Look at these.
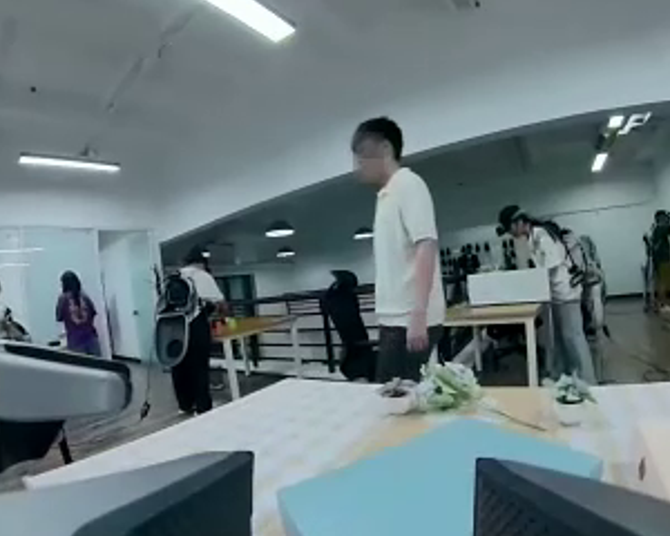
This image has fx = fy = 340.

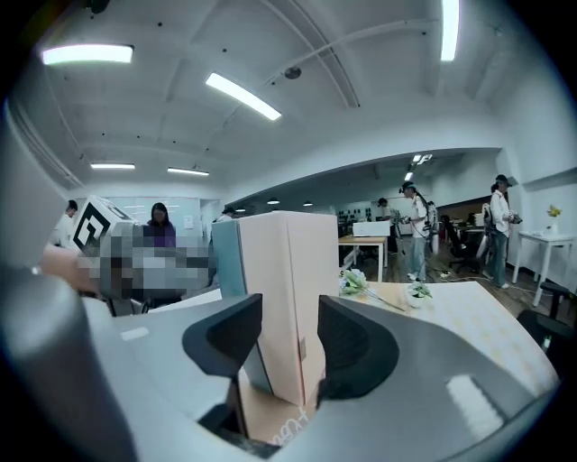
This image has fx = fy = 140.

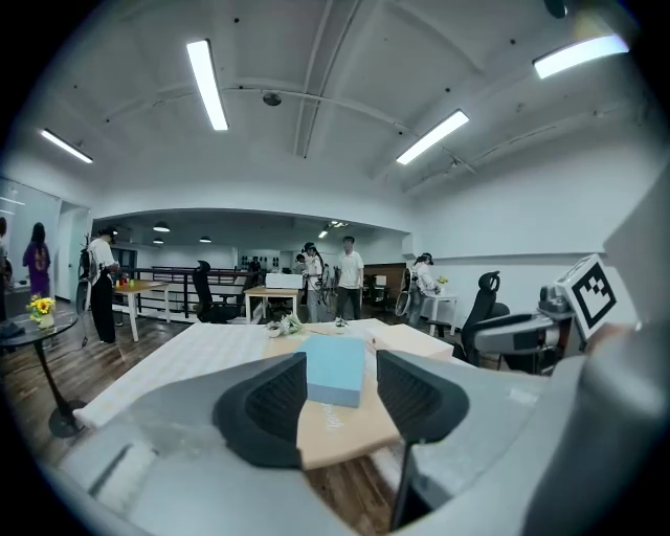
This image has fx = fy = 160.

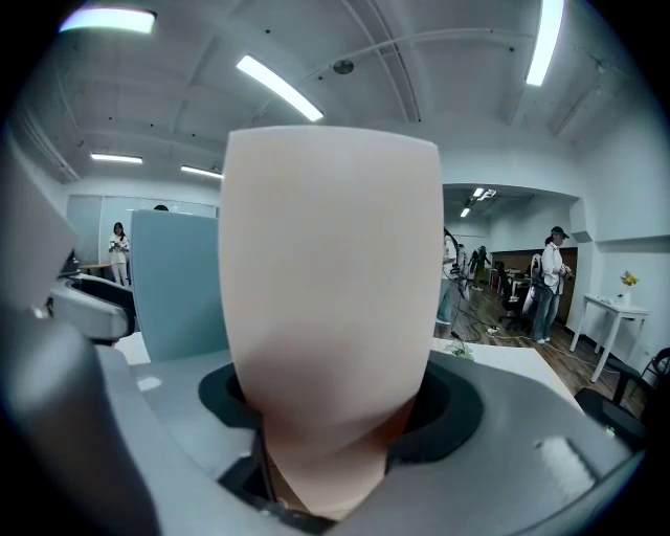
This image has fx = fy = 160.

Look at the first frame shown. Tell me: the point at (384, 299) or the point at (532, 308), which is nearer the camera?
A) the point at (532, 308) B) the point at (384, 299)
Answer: B
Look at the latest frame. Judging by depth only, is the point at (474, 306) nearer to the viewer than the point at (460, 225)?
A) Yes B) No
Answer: A
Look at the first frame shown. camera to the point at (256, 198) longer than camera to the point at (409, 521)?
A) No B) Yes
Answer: B
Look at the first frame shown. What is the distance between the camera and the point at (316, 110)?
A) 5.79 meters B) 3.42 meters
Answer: B
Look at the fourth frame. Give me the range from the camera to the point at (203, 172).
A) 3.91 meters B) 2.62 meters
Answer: B
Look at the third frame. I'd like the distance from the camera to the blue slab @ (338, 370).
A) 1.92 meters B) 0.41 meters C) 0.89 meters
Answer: B
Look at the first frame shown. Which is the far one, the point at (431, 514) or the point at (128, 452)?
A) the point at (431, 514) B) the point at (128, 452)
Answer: B
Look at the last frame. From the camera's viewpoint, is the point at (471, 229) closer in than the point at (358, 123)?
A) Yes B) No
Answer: B
